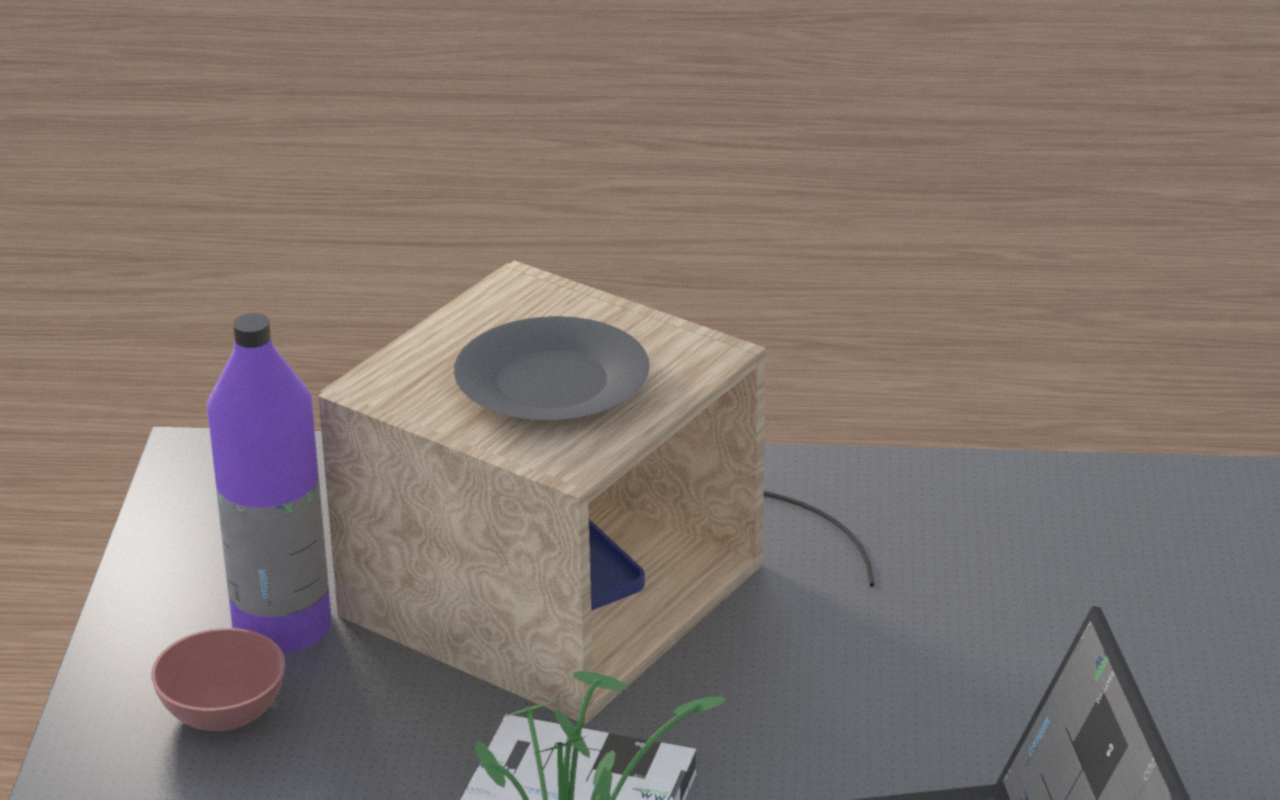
The scene depth at the plate near column 551, row 368 is 2.42 m.
From the bottle near column 269, row 493 to the bowl near column 219, row 677 it is 0.17 m.
Judging by eye, the bowl near column 219, row 677 is 2.43 m from the camera.
